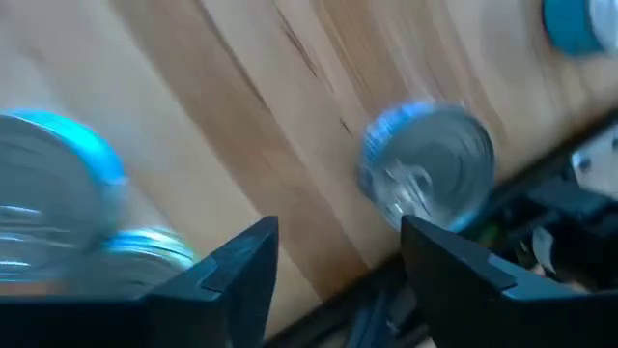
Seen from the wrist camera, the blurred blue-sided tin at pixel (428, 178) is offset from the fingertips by 0.061 m right.
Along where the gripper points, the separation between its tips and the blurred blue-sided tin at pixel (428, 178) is 0.089 m.
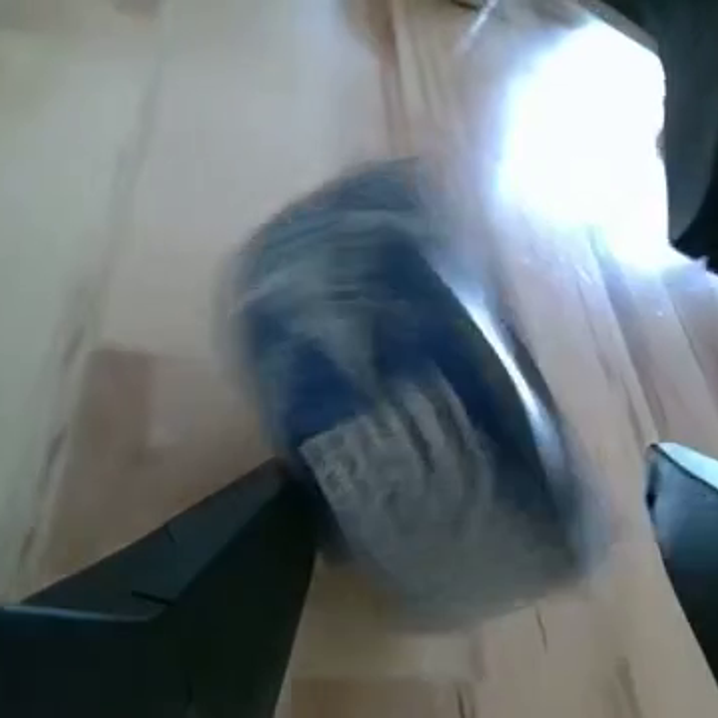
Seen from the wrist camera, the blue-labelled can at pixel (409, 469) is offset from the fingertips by 0.014 m left.
